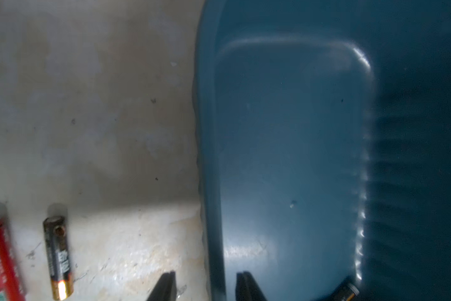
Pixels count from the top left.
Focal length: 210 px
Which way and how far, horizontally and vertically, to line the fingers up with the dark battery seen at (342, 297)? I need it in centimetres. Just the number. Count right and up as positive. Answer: [11, -8]
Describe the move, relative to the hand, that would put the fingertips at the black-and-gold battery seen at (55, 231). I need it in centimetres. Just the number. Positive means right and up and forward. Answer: [-8, 1, 2]
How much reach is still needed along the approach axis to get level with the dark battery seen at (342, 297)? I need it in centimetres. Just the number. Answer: 4
